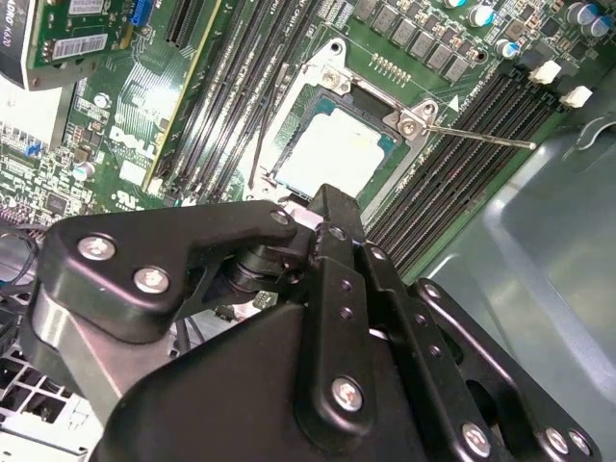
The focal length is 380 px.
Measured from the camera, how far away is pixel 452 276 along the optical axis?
22.2 cm

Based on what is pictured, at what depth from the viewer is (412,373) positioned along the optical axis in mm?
82

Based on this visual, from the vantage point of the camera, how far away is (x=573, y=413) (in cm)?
12.9

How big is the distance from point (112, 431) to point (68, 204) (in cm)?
22.3

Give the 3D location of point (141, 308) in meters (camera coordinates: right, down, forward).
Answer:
(-0.028, 0.014, 0.065)

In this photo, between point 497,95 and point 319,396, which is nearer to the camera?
point 319,396

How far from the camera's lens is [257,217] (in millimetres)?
110

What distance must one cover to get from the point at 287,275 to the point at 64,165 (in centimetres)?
17.9

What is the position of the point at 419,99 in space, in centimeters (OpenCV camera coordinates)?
(5.7, -6.6, 19.4)

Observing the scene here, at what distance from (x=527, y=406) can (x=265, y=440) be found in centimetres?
7.0

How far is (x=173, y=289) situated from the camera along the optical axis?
72mm

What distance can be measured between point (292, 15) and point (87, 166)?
0.141 meters

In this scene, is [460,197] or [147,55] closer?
[147,55]

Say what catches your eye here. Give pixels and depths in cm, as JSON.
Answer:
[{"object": "cpu", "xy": [331, 158], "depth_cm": 20.3}]

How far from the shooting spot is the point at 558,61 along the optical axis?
18.0 cm

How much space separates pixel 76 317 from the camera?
6.7 centimetres

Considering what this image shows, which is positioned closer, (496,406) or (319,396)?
(319,396)

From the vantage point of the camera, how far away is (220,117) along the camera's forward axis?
0.658 ft
